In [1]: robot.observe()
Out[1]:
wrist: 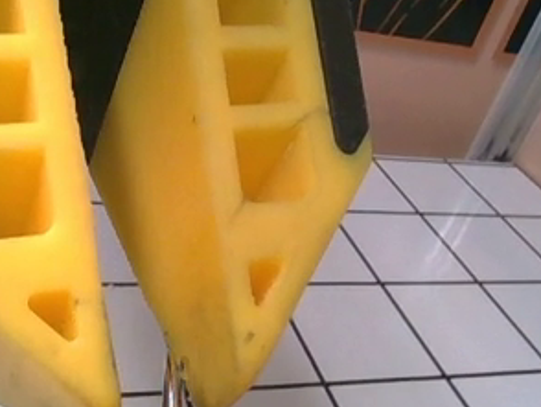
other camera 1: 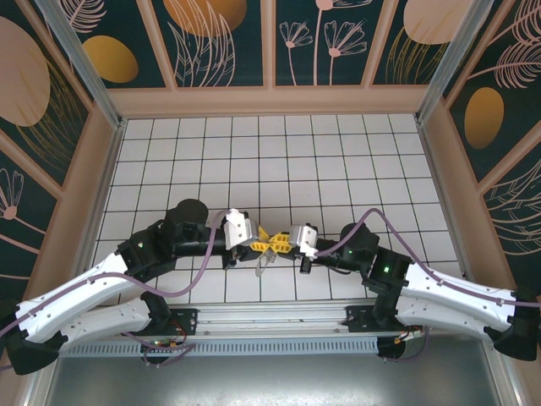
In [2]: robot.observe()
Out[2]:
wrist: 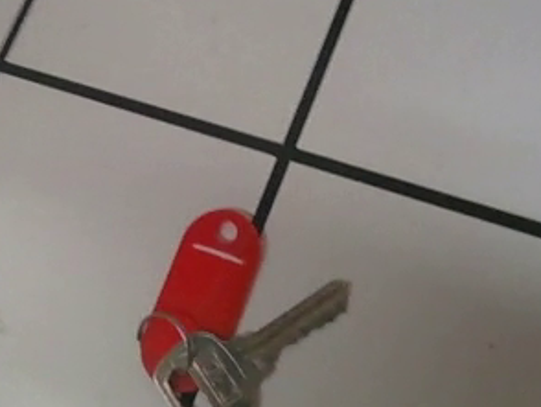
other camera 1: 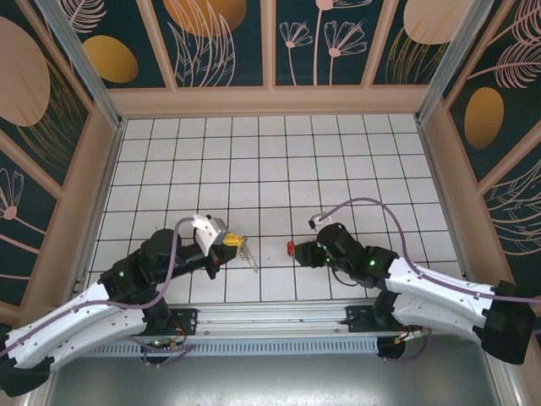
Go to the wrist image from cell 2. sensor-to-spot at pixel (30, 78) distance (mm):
220
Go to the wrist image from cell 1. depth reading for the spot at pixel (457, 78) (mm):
895
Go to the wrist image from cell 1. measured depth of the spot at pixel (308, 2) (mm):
103
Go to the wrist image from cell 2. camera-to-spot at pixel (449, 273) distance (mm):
184
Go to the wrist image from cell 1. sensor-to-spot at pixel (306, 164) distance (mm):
99
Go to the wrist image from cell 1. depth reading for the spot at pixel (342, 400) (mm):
494
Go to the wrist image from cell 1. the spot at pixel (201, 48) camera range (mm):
93
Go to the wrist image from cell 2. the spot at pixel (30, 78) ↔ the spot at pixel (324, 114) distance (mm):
93
